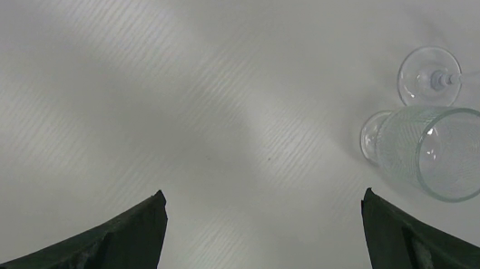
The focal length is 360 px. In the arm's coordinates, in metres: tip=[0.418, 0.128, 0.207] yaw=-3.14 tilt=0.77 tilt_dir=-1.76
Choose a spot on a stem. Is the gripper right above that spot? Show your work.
Stem: pixel (442, 79)
Spot straight below the gripper: (235, 154)
Offset right in the image ~ 0.205 m
Offset up in the image ~ 0.071 m
Image right, in the arm's axes = (cos(yaw), sin(yaw)) = (cos(-3.14), sin(-3.14)) = (-1.000, -0.002)
Image up, in the arm's axes = (-sin(yaw), cos(yaw)) = (0.002, -1.000)
Move = offset right * image right + offset up * image up = 0.205 * (-1.000, -0.002) + 0.071 * (0.002, -1.000) = (-0.205, -0.071) m
Goal = tip + move = (0.418, 0.128) + (-0.205, -0.071) = (0.213, 0.057) m
Distance to move = sqrt((-0.205)**2 + (-0.071)**2) = 0.217 m
Lined up (within 0.02 m)? 0.217 >= 0.02, so no
